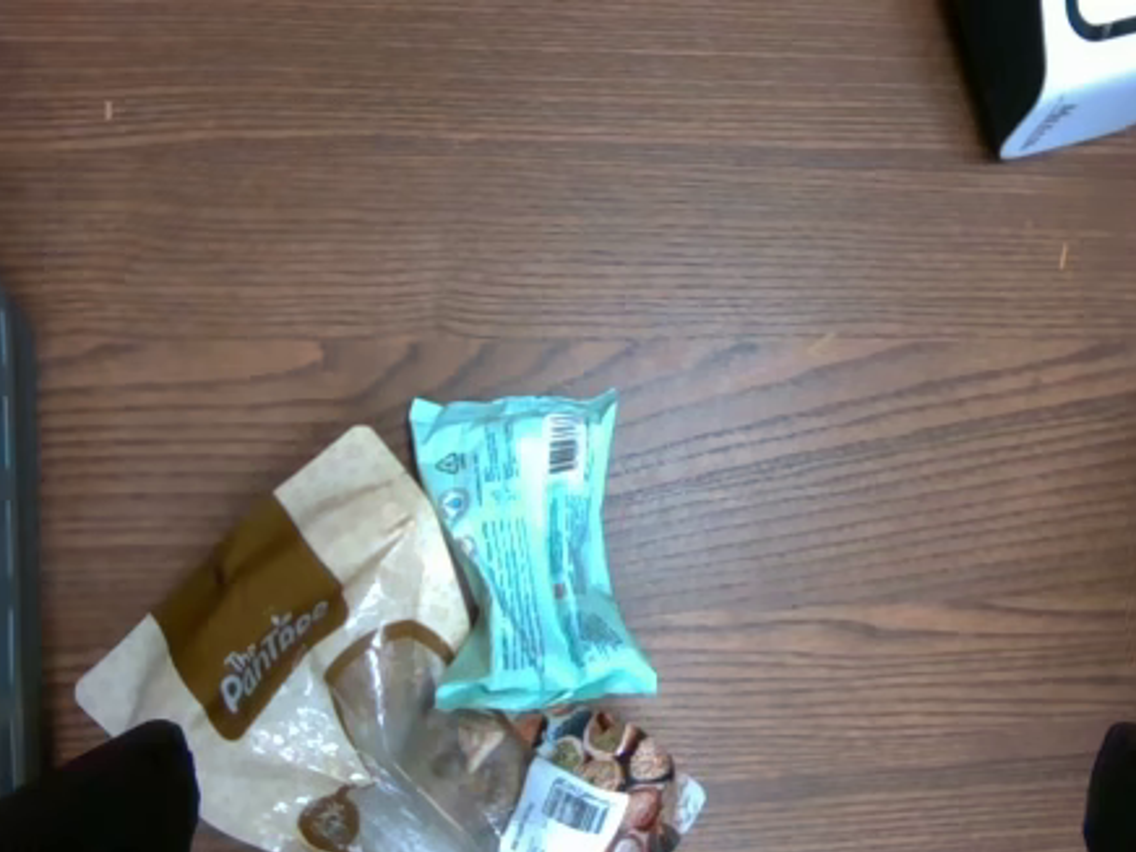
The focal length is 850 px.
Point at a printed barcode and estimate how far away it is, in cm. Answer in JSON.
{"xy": [577, 811], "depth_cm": 31.0}
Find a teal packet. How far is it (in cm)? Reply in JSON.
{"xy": [511, 454], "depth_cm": 33.7}
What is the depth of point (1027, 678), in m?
0.389
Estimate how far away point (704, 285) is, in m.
0.379
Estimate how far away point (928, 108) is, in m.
0.403
